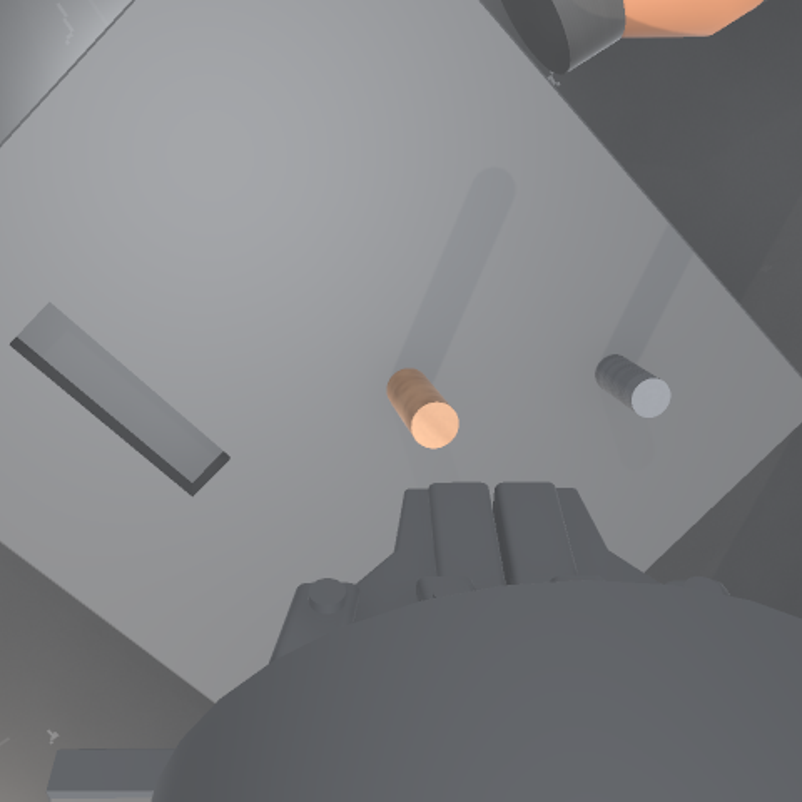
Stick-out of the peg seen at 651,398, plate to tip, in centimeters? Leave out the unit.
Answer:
1.8
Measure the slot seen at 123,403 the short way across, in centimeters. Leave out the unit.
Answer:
1.1
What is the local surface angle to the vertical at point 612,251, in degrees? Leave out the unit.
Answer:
90
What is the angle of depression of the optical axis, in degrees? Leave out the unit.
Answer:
69
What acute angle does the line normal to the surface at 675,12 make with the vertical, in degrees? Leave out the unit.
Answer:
56
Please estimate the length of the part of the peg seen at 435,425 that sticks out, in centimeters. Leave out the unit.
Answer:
2.3
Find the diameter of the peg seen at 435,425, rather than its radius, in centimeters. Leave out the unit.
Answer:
0.9
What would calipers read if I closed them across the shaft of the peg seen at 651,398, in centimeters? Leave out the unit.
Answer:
0.8
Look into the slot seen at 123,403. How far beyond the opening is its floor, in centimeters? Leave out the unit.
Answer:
0.8
